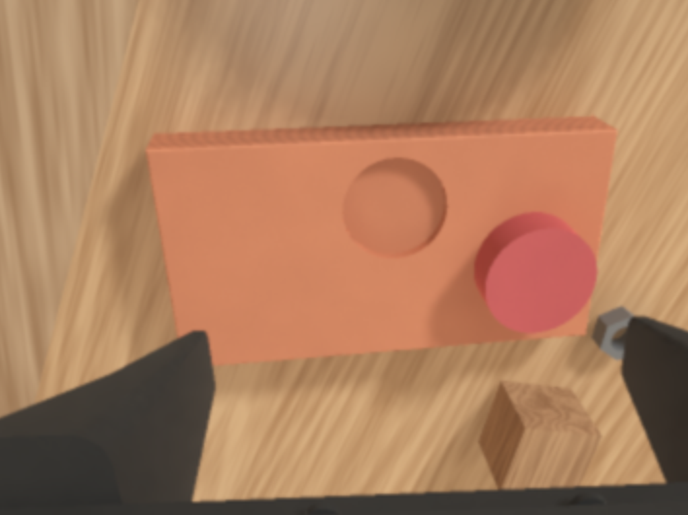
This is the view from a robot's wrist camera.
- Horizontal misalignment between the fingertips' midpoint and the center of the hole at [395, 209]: 0.9 cm
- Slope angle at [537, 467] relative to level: 0 deg
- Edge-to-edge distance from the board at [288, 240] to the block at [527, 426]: 2.7 cm
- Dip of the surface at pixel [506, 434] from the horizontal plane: 90 deg
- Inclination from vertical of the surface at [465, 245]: 89 deg
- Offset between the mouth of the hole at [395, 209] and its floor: 0.4 cm
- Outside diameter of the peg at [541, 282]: 3.5 cm
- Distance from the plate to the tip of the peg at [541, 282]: 1.3 cm
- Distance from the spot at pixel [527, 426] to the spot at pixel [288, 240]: 10.3 cm
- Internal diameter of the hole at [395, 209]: 3.1 cm
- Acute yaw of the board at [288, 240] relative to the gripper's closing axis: 1 deg
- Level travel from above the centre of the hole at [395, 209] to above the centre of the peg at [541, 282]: 4.7 cm
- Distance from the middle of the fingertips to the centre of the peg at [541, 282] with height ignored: 5.0 cm
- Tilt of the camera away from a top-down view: 25 deg
